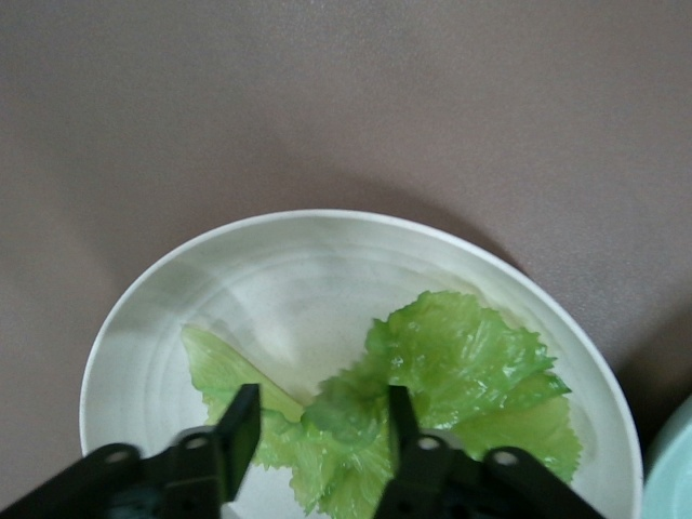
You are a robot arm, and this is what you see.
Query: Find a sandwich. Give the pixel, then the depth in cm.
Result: The camera can't see the sandwich from here.
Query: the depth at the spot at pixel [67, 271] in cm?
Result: 20.2 cm
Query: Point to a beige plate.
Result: [271, 281]
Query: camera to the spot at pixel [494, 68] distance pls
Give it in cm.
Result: 15.1 cm
